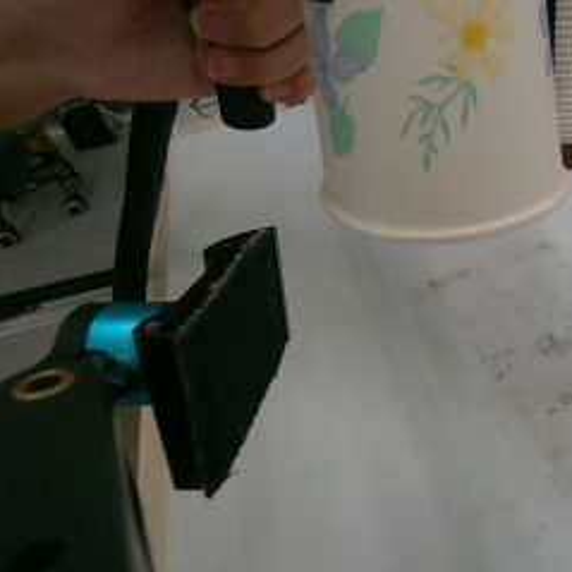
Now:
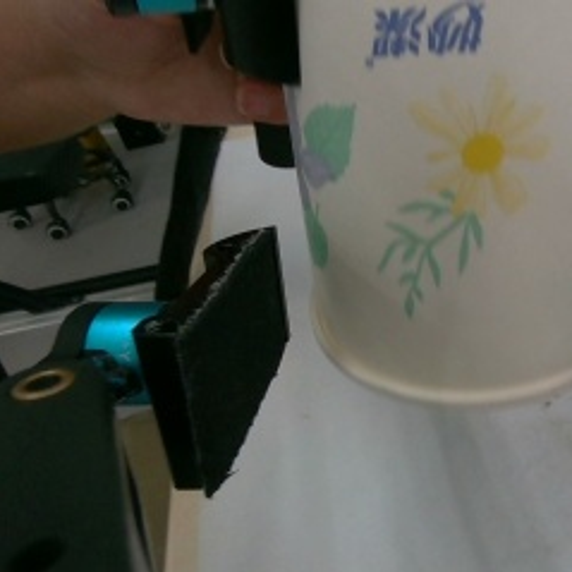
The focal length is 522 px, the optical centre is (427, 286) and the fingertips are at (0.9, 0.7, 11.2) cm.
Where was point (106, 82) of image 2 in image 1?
[66, 63]
